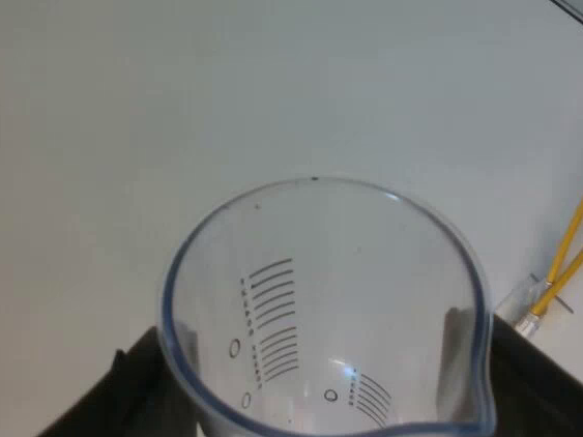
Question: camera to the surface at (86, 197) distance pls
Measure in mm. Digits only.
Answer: 790

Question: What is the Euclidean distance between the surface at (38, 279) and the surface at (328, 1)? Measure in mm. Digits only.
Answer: 522

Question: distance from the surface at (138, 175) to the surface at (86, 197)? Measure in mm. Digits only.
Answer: 68

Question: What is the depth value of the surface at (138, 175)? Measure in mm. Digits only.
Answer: 799

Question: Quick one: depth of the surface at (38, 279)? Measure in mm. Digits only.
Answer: 772

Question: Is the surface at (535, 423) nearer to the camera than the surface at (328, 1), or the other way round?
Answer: surface at (535, 423)

